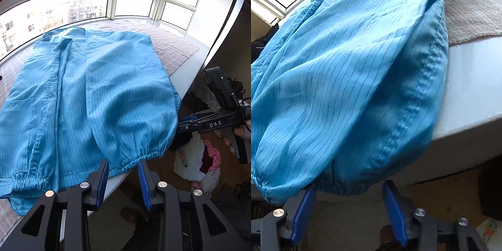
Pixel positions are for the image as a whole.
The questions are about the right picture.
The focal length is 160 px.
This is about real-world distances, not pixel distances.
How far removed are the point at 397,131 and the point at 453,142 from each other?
0.04 metres

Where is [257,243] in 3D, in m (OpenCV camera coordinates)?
(-0.062, 0.063, 0.046)

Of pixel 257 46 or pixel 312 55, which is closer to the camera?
pixel 312 55

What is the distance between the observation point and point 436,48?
10.1cm

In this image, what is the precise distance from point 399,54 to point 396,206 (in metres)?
0.10

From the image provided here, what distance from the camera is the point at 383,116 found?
10.3cm

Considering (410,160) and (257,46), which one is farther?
(257,46)

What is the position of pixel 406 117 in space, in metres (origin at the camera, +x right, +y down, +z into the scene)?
(0.019, -0.005, 0.098)

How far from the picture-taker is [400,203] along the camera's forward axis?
8.5cm

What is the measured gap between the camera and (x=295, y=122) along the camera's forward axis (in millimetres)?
122

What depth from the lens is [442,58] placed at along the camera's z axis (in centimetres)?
10.0

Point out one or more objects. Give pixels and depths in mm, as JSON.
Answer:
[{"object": "jacket", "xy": [335, 87], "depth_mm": 107}, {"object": "gathered cuff", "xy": [338, 188], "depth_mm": 108}]

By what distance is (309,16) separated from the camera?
241mm

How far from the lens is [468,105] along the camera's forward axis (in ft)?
0.30

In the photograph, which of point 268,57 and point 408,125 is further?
point 268,57

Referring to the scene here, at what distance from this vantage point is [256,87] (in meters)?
0.22

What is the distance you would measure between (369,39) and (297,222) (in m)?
0.14

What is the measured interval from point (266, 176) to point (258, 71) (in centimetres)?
22.3
